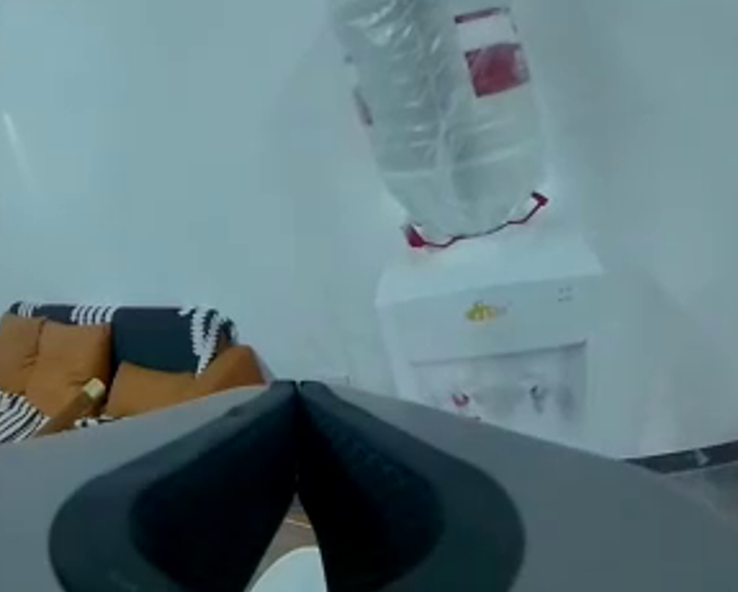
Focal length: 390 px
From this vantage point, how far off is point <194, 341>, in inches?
42.3 inches
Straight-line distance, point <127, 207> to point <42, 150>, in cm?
47.3 centimetres
